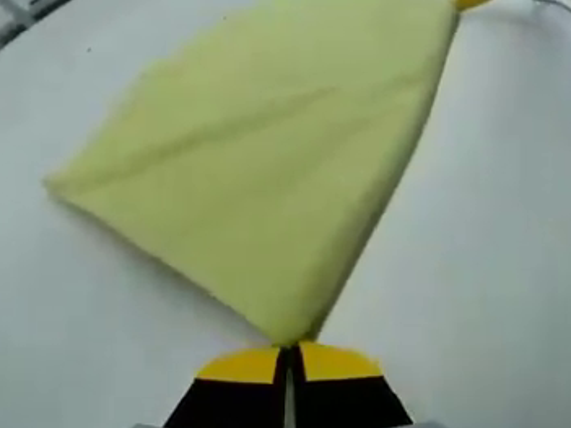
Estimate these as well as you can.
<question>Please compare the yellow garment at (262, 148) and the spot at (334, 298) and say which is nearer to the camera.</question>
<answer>the spot at (334, 298)</answer>
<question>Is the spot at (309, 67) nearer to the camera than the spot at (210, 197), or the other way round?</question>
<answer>the spot at (210, 197)</answer>
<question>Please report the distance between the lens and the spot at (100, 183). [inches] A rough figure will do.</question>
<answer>~8 inches</answer>
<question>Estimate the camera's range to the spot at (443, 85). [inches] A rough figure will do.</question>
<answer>~8 inches</answer>
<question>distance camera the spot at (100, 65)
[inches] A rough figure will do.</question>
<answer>~13 inches</answer>
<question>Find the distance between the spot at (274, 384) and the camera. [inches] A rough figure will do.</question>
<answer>~3 inches</answer>
